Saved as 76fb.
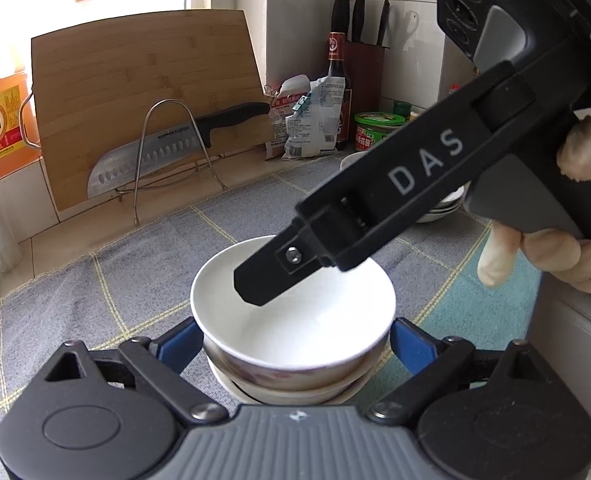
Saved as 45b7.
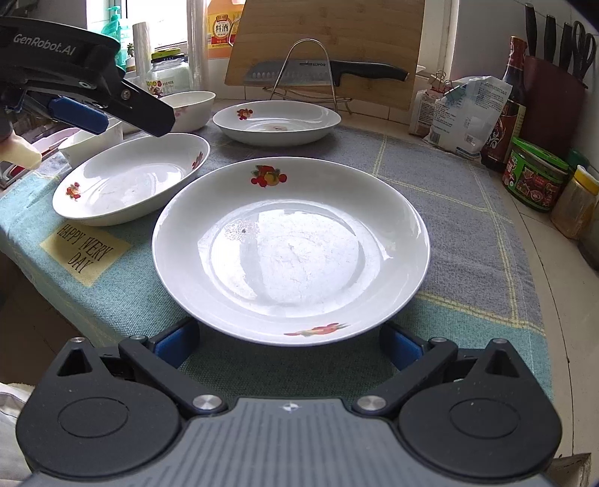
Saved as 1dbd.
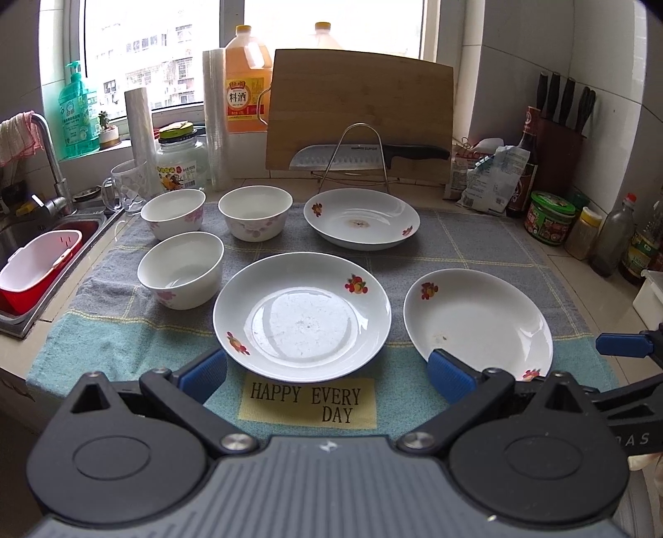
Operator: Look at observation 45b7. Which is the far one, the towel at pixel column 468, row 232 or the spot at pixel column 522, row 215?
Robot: the spot at pixel column 522, row 215
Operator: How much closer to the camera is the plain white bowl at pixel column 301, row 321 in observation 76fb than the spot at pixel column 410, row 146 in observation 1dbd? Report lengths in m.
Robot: 0.332 meters
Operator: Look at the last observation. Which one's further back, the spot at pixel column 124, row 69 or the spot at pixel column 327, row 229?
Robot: the spot at pixel column 124, row 69
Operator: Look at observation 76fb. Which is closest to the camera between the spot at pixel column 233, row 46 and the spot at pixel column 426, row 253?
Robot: the spot at pixel column 426, row 253
